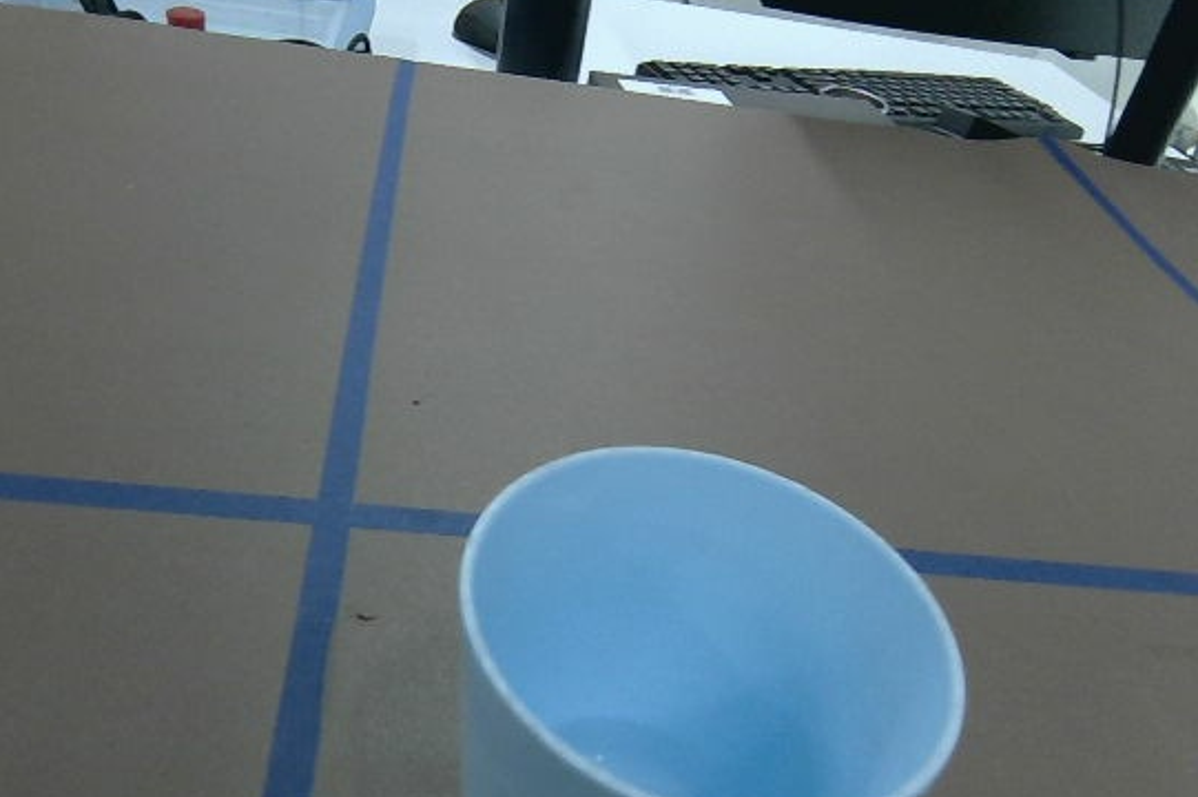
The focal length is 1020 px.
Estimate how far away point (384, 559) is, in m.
0.27
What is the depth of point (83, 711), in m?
0.22
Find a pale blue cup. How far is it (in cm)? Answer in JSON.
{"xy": [716, 680], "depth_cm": 20.2}
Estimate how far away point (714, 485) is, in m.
0.18
